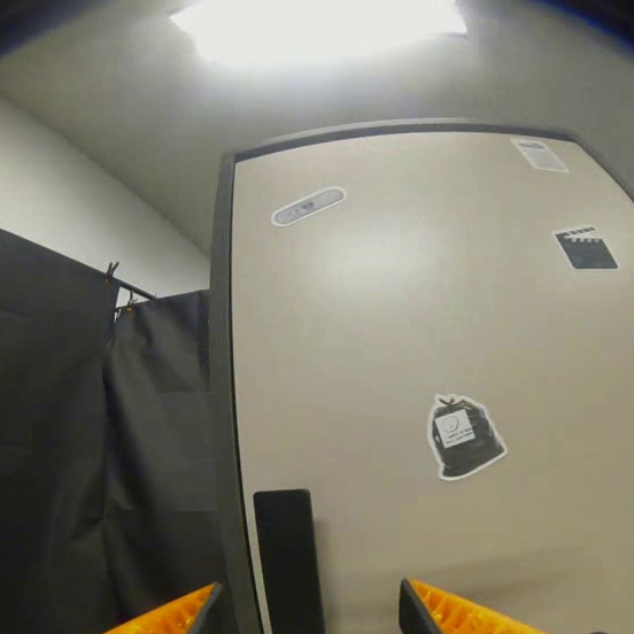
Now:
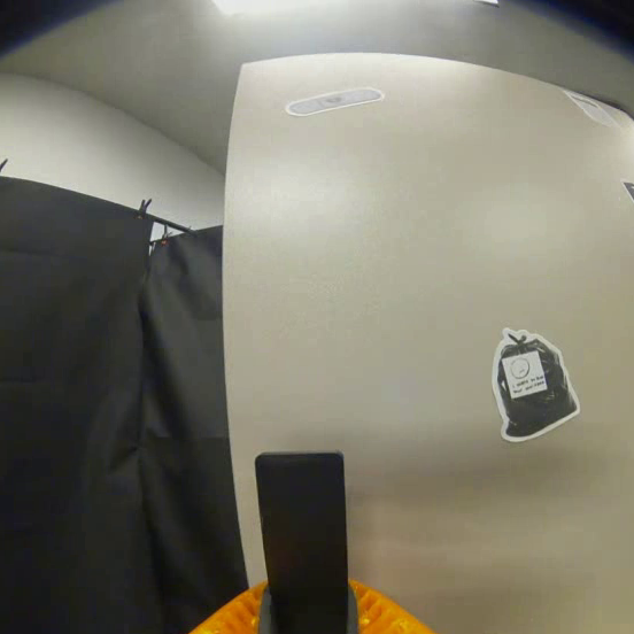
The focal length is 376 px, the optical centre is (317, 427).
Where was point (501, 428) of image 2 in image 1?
[437, 471]
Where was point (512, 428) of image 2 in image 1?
[447, 470]
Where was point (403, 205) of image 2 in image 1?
[356, 296]
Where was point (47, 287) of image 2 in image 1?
[18, 348]
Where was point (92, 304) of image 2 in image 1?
[59, 370]
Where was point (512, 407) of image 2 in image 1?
[446, 454]
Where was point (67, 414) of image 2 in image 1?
[33, 477]
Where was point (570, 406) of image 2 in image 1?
[498, 449]
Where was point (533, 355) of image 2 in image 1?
[461, 413]
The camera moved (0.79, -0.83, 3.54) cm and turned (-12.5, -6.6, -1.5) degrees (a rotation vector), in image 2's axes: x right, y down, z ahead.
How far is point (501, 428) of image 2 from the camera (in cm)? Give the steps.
Same point in image 1: (437, 471)
Lens distortion: too large to triangulate
Depth ≈ 15.2 cm
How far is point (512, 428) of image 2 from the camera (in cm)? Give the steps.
Same point in image 1: (447, 470)
Lens distortion: too large to triangulate
Depth ≈ 15.1 cm
